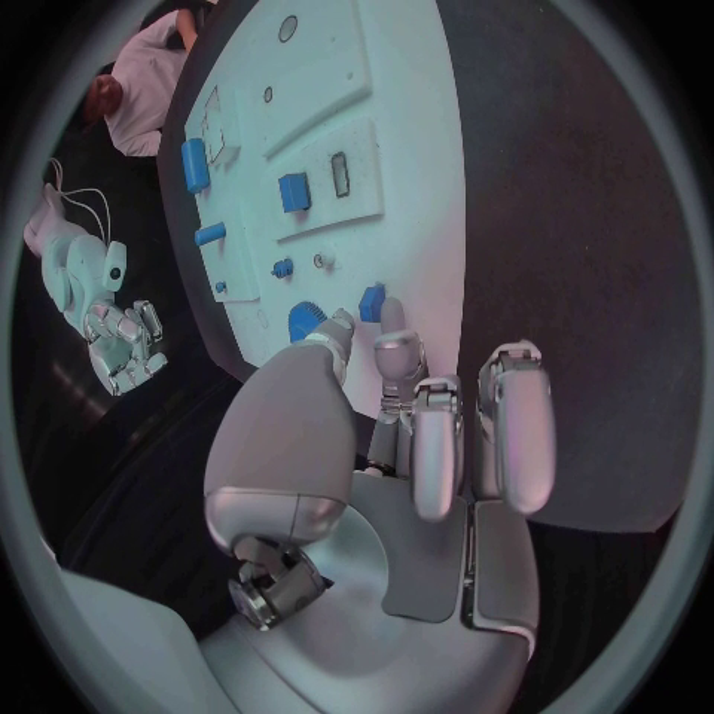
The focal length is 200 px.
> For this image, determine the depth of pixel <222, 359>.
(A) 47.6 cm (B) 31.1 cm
A
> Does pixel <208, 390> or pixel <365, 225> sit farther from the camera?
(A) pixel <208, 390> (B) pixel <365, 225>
A
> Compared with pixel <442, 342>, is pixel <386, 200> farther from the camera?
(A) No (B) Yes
A
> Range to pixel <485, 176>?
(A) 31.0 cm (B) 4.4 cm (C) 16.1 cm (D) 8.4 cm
D
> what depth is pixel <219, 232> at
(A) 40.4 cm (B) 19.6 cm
B
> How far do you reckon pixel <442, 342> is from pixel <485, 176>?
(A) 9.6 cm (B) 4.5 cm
A
